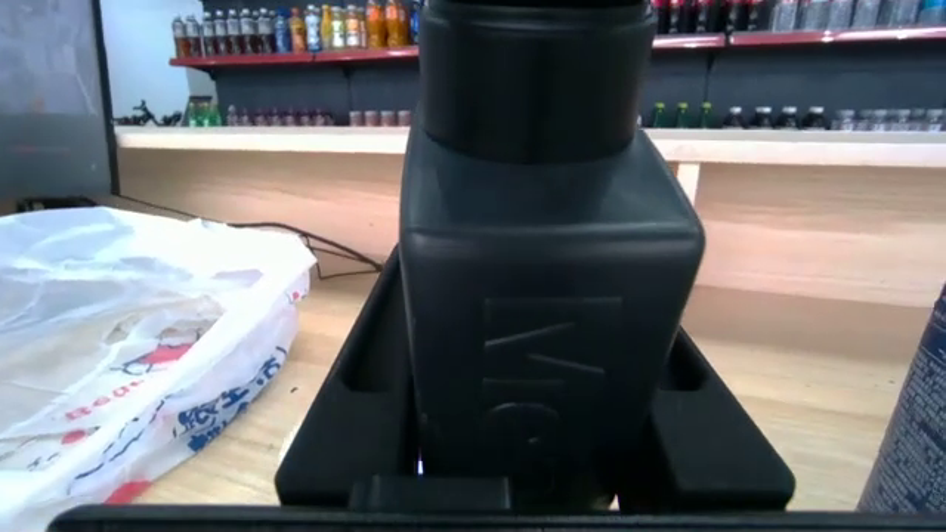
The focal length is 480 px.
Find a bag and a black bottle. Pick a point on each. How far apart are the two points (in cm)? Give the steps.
Bag: at (150, 318), depth: about 46.0 cm
Black bottle: at (553, 229), depth: about 5.5 cm
Gap in the image plane: about 32.4 cm
Depth gap = 46.0 - 5.5 = 40.5 cm
Straight-line distance = sqrt(gap in the image plane^2 + depth gap^2) = sqrt(32.4^2 + 40.5^2) = 51.9 cm
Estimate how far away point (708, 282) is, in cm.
53.1
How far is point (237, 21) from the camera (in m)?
1.80
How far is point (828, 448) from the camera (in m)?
0.31
